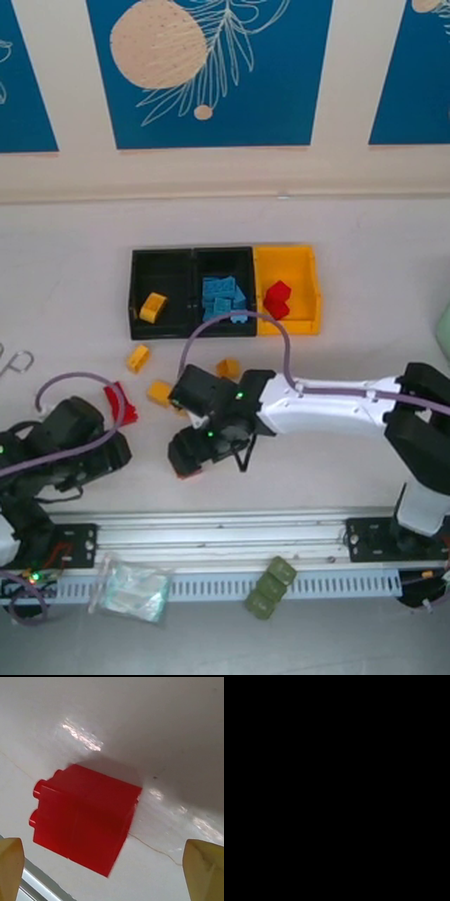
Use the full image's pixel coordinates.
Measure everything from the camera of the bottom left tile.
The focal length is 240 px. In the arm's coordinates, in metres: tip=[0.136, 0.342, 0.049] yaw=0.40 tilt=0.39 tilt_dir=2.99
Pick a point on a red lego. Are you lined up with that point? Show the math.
Red lego: at (83, 822)
Going straight down, the gripper lands at: (107, 844)
Error right in the image: about -0.011 m
Error up in the image: about 0.008 m
Image right, in the arm's axes = (cos(yaw), sin(yaw)) = (cos(0.40), sin(0.40)) = (0.921, 0.389)
Image up, in the arm's axes = (-sin(yaw), cos(yaw)) = (-0.389, 0.921)
Move = error right * image right + error up * image up = -0.011 * (0.921, 0.389) + 0.008 * (-0.389, 0.921) = (-0.013, 0.003) m
New position = tip + move = (0.136, 0.342) + (-0.013, 0.003) = (0.123, 0.345) m
Distance to move = sqrt((-0.013)^2 + 0.003^2) = 0.013 m
Lined up (within 0.02 m)? 0.013 < 0.02, so yes
